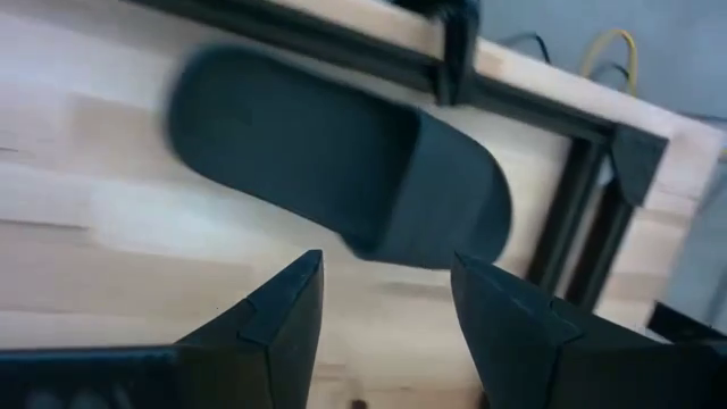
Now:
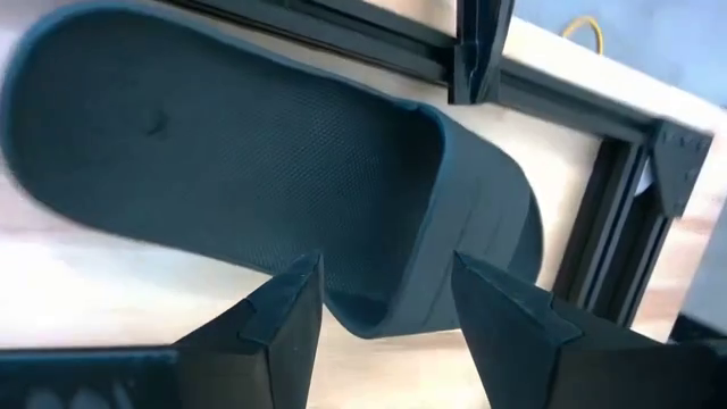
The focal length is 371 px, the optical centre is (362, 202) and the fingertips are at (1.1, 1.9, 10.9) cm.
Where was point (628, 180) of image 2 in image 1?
[591, 172]
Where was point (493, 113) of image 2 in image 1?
[473, 113]
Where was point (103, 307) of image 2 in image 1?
[197, 229]
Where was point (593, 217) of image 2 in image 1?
[560, 201]
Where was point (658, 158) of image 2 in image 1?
[615, 156]
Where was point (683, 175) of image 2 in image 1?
[642, 171]
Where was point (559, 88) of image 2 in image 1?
[526, 97]
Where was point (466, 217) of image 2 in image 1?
[438, 187]
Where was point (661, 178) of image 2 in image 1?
[620, 173]
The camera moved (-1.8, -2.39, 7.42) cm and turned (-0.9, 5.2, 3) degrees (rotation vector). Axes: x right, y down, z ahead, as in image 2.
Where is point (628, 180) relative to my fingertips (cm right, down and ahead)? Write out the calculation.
In image 1: (591, 172)
Lens distortion: small
With the camera's turn undone = (591, 172) rotated by (0.9, -5.2, -3) degrees = (545, 157)
Parallax in x = 545 - 628 = -83 px
Pixels from centre = 545 - 362 = 183 px
Depth = (focal length × move right - pixels from centre × move ahead) / parallax = (371 × (-1.8) - 183 × 7.42) / (-83) = (-667.8 - 1357.86) / (-83) = -2025.66 / (-83) = 24.4 cm
Right of the camera ≈ 17.7 cm
Down from the camera ≈ -1.5 cm
Offset = (right, down, depth) - fingertips = (17.7, -1.5, 24.4) - (1.1, 1.9, 10.9) = (16.6, -3.4, 13.5) cm
Between the fingers? no
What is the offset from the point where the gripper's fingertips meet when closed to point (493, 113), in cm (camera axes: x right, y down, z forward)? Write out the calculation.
In image 1: (473, 113)
Lens distortion: small
With the camera's turn undone = (473, 113) rotated by (0.9, -5.2, -3) degrees = (433, 104)
Parallax in x = 433 - 493 = -60 px
Pixels from centre = 433 - 362 = 71 px
Depth = (focal length × move right - pixels from centre × move ahead) / parallax = (371 × (-1.8) - 71 × 7.42) / (-60) = (-667.8 - 526.82) / (-60) = -1194.62 / (-60) = 19.9 cm
Right of the camera = (x - centre x) × depth / focal length = (493 - 362) × 19.9 / 371 = 7.0 cm
Down from the camera = (y - centre y) × depth / focal length = (113 - 202) × 19.9 / 371 = -4.8 cm
Offset = (right, down, depth) - fingertips = (7.0, -4.8, 19.9) - (1.1, 1.9, 10.9) = (5.9, -6.7, 9.0) cm
Between the fingers? no
